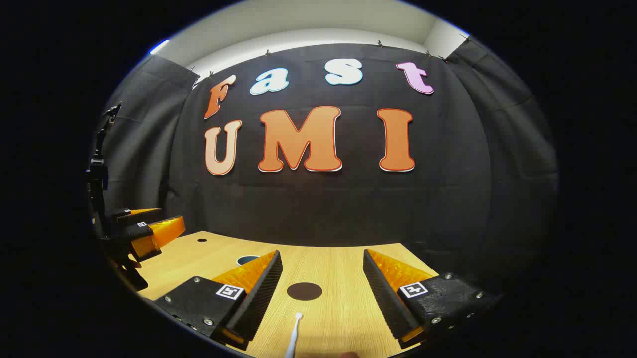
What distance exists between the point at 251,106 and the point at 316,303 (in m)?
0.932

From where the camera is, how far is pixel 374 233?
2.061ft

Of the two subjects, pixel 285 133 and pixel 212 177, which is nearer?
pixel 285 133

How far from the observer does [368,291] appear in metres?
0.299

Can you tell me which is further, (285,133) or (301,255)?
(285,133)

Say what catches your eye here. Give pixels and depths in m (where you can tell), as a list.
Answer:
- toothbrush (292,335)
- coaster (304,291): 0.309 m

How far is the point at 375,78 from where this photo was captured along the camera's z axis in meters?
0.557

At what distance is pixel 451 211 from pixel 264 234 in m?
0.908

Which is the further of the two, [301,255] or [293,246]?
[293,246]

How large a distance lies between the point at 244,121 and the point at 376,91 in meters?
0.656

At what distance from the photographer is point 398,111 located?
21.83 inches

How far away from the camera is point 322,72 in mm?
601

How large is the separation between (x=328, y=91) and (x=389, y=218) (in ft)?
2.230

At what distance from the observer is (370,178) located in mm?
604

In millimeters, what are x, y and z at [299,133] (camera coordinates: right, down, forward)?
(-89, -240, 631)

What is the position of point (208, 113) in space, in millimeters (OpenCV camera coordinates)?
(-738, -527, 752)

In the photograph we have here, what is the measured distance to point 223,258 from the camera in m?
0.433

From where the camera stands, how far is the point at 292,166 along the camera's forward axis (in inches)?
25.79
